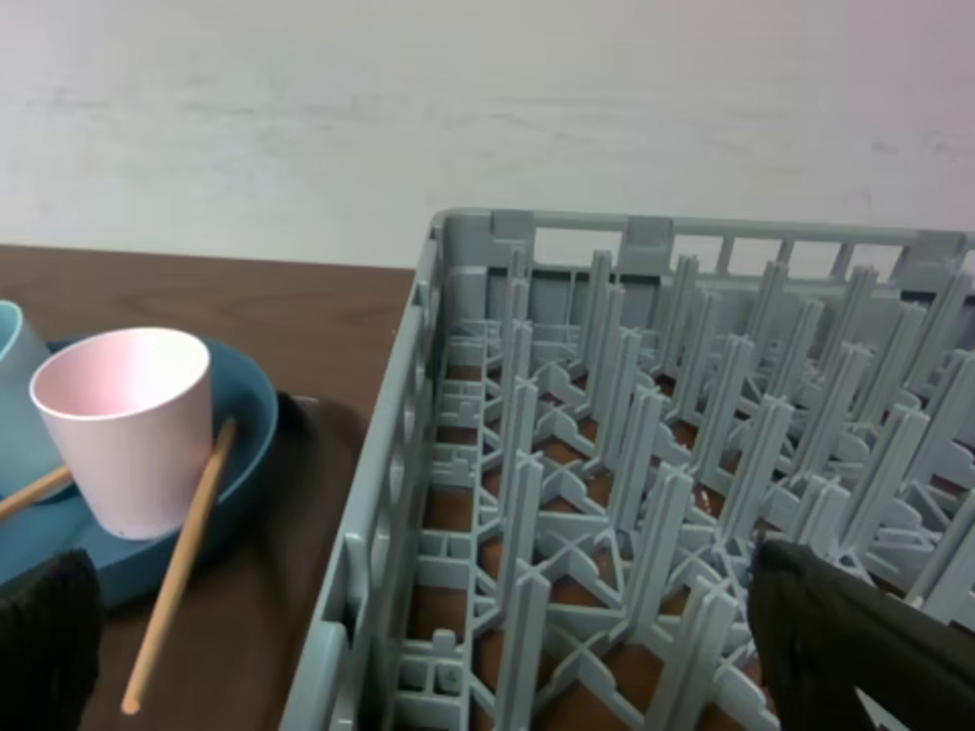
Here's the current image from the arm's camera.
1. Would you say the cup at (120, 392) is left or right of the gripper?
The lateral correction needed for the cup at (120, 392) is to the left.
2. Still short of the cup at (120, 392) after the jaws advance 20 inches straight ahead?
No
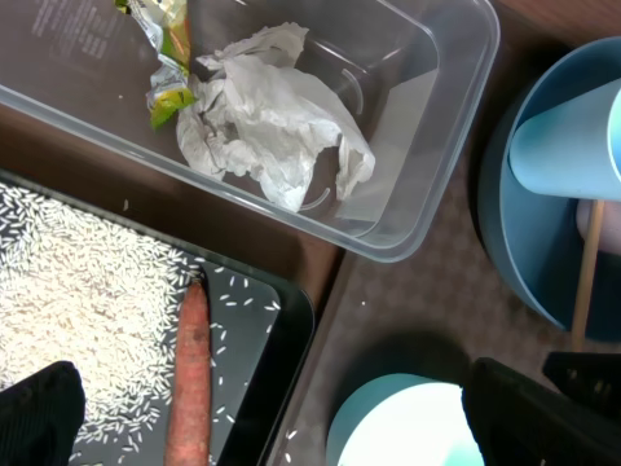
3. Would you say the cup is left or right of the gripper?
The lateral correction needed for the cup is to the right.
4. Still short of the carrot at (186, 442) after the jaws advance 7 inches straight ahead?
No
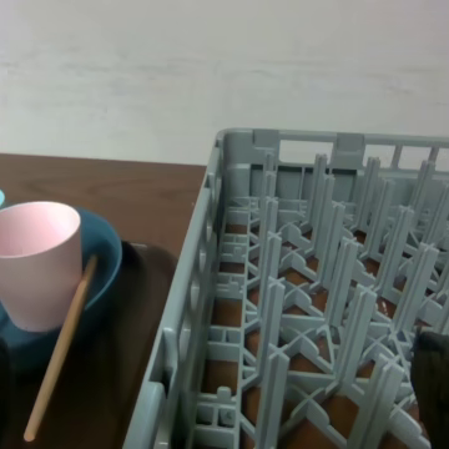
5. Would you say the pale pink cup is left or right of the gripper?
The lateral correction needed for the pale pink cup is to the left.
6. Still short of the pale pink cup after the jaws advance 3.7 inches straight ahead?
Yes
